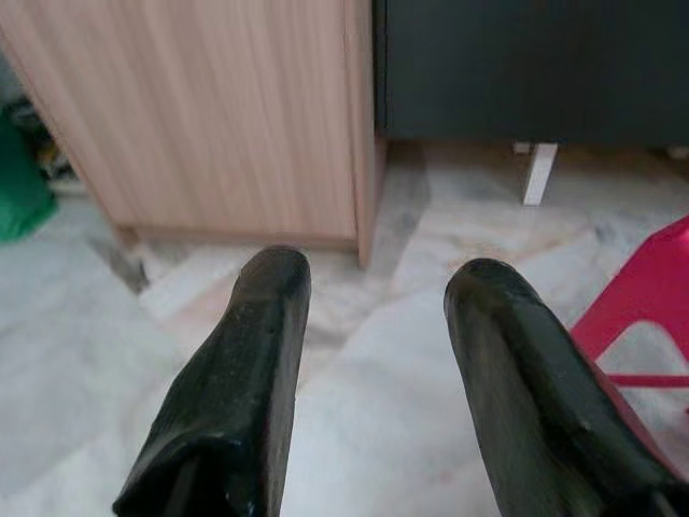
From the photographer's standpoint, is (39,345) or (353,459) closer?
(353,459)

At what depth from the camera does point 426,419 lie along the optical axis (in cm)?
70.3

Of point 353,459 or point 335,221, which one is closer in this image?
point 353,459

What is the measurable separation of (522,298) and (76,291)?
3.565 feet

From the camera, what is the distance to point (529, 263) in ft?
3.09

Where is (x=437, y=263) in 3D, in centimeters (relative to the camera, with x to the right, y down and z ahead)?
(20.2, 1.0, 96.1)

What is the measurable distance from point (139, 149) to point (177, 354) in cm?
39.5

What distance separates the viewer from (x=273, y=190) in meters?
0.84

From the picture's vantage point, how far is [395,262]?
0.97 metres

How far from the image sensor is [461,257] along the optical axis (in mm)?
968

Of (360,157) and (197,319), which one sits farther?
(197,319)

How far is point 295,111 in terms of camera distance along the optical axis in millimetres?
711

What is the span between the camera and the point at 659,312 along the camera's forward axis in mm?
348

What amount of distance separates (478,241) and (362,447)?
54.4 cm

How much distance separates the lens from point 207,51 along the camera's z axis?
0.66m

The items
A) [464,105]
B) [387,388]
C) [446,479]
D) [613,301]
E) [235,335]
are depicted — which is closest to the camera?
[235,335]

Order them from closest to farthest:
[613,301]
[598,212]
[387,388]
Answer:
[613,301], [387,388], [598,212]

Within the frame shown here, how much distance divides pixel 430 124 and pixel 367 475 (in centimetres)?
65.1

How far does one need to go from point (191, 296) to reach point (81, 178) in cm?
33.1

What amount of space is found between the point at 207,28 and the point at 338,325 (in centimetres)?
55.1

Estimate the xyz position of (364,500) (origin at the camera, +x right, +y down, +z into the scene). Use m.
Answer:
(0.026, 0.347, 0.623)

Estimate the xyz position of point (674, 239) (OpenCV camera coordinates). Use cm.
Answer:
(25.7, -1.5, 33.6)

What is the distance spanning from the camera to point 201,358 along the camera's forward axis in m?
0.06
